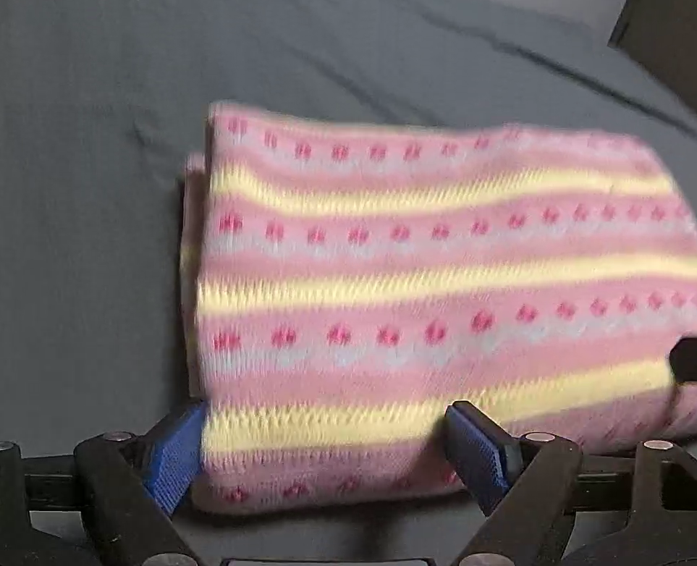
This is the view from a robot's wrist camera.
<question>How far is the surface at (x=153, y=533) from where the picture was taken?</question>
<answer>67 mm.</answer>
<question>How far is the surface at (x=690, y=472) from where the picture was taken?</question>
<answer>78 mm.</answer>
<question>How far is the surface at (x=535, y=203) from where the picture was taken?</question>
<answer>215 mm.</answer>
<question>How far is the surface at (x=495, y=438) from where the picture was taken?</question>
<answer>109 mm.</answer>
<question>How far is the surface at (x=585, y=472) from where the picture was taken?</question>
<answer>90 mm.</answer>
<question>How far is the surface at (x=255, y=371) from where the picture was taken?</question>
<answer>148 mm.</answer>
